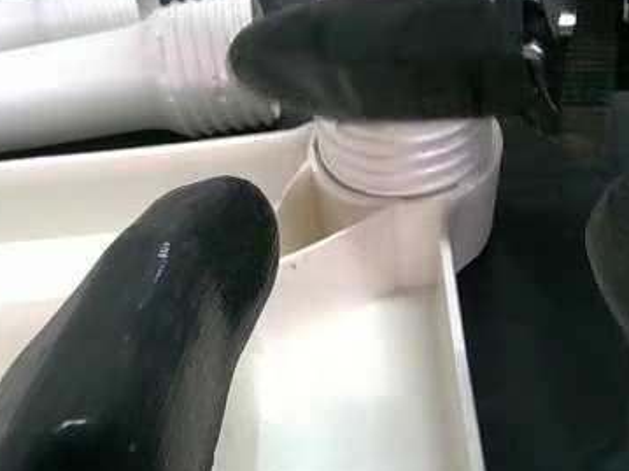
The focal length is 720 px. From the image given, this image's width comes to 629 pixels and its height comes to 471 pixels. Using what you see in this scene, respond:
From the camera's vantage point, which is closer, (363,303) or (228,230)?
(228,230)

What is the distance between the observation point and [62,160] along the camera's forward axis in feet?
0.695

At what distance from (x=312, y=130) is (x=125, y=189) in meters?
0.059

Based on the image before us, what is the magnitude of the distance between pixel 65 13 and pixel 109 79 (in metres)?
0.042

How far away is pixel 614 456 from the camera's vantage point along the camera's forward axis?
0.537 feet

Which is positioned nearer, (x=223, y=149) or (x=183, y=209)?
(x=183, y=209)

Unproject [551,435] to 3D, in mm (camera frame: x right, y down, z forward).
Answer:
(57, 48, 171)

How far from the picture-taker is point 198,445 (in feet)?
0.236

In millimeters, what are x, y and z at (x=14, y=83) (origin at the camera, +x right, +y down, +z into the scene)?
(-100, -51, 242)

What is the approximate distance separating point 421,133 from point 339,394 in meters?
0.066

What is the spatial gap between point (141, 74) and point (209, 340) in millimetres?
183

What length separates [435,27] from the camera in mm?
140

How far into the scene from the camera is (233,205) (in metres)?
0.090

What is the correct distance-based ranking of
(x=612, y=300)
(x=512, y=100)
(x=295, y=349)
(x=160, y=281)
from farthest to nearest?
(x=295, y=349)
(x=512, y=100)
(x=612, y=300)
(x=160, y=281)

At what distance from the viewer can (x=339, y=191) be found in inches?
7.39

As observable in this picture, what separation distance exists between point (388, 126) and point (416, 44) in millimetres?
28

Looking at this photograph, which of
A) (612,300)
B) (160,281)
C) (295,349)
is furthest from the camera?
(295,349)

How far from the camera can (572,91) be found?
134 millimetres

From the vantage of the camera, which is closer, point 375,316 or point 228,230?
point 228,230

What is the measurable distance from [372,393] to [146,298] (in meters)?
0.114

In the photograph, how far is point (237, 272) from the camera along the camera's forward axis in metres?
0.084

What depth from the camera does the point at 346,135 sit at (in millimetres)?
175

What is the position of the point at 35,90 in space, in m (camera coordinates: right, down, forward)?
(-0.093, -0.049, 0.241)
